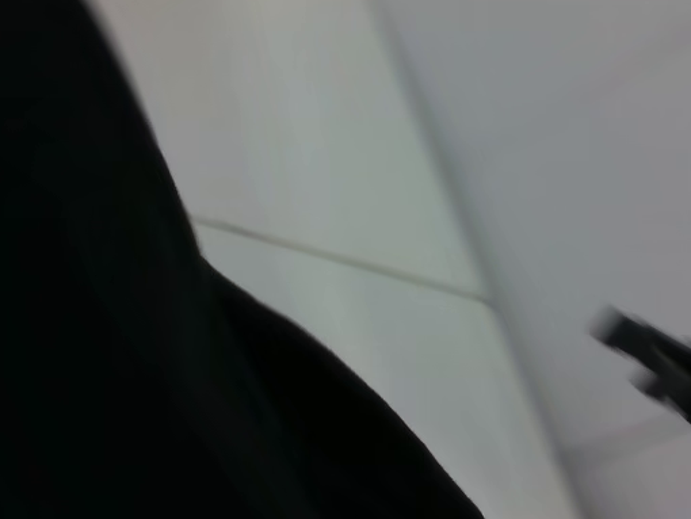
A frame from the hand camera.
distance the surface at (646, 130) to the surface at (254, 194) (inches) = 22.2
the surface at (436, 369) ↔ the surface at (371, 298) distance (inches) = 3.6
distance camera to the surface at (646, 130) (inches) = 37.4
